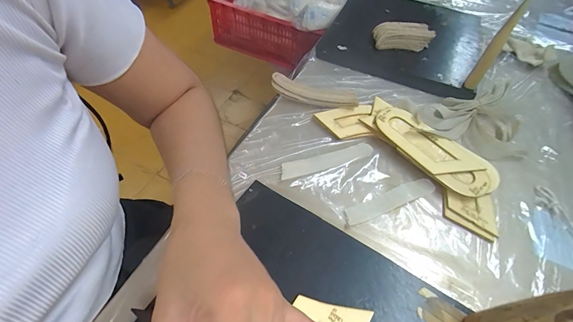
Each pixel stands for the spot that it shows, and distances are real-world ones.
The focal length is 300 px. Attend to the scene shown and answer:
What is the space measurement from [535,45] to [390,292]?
2.282ft

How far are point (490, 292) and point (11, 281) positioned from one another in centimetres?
43.0

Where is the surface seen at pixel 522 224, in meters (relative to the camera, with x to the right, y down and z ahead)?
(0.313, 0.085, 0.400)

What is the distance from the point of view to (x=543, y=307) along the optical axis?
0.215 m

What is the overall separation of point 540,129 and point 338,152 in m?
0.352

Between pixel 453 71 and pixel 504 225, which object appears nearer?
pixel 504 225

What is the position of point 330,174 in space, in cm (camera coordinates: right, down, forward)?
(6.1, 1.8, 41.9)

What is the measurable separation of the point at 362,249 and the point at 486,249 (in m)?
0.166

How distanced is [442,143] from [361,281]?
0.247 meters

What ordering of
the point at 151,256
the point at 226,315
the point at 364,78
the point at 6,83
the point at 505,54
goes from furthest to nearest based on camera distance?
the point at 505,54 > the point at 364,78 > the point at 151,256 > the point at 6,83 > the point at 226,315

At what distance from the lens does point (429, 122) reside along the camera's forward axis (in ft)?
1.540

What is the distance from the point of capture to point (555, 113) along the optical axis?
542mm

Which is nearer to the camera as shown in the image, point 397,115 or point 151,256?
point 151,256

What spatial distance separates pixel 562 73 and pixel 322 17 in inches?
24.36

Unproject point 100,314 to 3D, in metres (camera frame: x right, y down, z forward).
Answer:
(-0.189, 0.156, 0.306)

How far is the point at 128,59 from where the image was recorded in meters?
0.252

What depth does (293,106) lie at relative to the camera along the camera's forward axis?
50.3cm

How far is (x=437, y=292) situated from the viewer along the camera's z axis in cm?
31.8

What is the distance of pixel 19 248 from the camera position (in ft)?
0.581

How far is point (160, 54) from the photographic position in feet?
0.980

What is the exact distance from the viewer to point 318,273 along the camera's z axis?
330 mm

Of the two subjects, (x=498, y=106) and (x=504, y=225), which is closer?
(x=504, y=225)

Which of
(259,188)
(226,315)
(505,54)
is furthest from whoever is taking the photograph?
(505,54)
